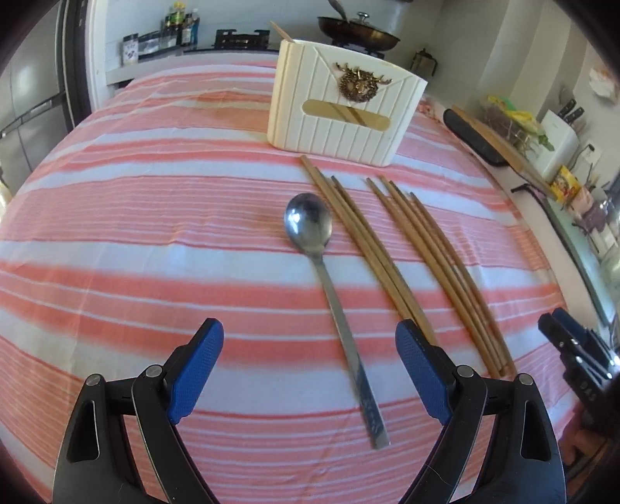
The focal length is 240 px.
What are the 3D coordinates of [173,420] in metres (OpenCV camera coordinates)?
(-0.041, 0.050, 0.052)

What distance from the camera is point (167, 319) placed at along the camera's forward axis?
0.405 feet

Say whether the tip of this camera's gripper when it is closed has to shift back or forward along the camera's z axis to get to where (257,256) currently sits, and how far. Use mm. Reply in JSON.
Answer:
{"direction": "forward", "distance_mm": 33}

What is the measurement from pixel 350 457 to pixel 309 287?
11.2cm

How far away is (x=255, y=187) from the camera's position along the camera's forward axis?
0.672 ft

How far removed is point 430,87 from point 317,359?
1239mm

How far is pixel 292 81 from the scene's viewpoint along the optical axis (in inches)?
7.39

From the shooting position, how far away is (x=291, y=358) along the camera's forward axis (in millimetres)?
127

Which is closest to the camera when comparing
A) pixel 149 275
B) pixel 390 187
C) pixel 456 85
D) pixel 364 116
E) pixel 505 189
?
pixel 149 275

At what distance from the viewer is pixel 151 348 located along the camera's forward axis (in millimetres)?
111

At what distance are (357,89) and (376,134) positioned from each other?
60 mm

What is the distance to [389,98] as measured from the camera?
19.8cm

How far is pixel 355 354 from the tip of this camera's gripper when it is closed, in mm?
38

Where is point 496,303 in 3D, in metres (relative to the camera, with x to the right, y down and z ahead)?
(0.192, 0.048, 0.185)

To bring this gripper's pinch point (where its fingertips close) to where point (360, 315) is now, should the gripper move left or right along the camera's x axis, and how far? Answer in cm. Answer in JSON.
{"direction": "right", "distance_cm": 3.5}

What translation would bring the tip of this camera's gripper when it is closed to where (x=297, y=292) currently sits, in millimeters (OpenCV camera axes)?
(-6, -12, 23)

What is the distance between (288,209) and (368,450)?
0.548 ft

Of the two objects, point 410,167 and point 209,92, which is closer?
point 410,167

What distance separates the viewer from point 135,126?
24.3 cm

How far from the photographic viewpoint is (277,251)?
6.67 inches

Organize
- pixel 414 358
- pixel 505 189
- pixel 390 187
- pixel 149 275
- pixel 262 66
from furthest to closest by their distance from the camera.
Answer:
pixel 262 66, pixel 505 189, pixel 390 187, pixel 149 275, pixel 414 358

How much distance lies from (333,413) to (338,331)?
51mm

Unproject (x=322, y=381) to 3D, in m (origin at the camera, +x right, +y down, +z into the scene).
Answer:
(0.008, 0.071, 0.122)

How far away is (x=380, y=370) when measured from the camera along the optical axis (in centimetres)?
13.1

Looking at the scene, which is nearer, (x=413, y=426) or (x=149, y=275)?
(x=413, y=426)

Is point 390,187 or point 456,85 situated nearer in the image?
point 390,187

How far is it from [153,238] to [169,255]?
23 millimetres
